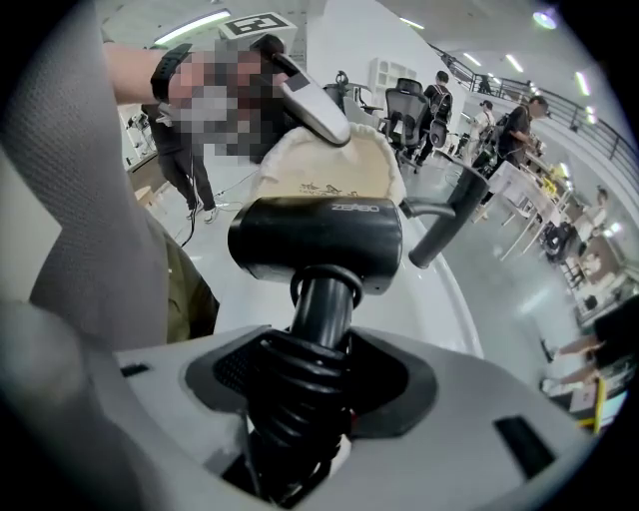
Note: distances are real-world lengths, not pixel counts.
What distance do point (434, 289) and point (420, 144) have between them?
222.2 cm

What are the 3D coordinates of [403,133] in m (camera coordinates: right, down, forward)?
(1.082, -1.423, 1.306)

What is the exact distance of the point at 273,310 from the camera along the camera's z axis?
0.205 meters

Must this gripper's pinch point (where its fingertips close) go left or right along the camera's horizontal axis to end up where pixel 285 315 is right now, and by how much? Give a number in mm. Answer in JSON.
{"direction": "left", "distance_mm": 30}

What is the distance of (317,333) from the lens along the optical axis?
3.01 inches

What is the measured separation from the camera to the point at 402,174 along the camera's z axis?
65.91 inches

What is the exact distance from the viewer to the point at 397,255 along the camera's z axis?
8.6 cm

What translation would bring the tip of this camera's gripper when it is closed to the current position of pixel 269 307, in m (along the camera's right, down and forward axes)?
(-0.054, 0.024, 0.100)

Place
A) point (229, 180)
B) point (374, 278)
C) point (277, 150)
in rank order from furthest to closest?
point (229, 180) > point (277, 150) > point (374, 278)

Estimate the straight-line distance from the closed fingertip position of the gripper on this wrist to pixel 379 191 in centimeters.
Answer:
14.5

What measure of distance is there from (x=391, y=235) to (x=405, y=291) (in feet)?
0.620

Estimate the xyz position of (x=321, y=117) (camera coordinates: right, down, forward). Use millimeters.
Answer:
(9, -115, 100)

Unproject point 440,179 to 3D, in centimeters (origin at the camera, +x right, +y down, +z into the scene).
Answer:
(203.7, -119.3, 178.4)

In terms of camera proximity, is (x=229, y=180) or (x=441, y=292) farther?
(x=229, y=180)

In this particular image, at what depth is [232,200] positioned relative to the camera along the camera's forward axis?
1.686 meters

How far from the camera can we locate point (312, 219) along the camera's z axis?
0.093 m

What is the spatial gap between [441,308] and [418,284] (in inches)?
2.25

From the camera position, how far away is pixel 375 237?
3.37 inches

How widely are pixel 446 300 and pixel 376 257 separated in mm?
241

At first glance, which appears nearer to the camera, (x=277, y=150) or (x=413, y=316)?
(x=277, y=150)

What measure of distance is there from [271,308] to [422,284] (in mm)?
254

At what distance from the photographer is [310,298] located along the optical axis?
3.40 inches

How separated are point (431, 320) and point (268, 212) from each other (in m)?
0.270

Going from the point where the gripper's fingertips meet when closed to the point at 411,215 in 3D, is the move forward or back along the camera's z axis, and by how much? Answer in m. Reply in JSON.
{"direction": "forward", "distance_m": 0.049}

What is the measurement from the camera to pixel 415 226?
11.92 inches

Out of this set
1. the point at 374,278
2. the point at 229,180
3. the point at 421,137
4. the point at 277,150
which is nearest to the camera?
the point at 374,278
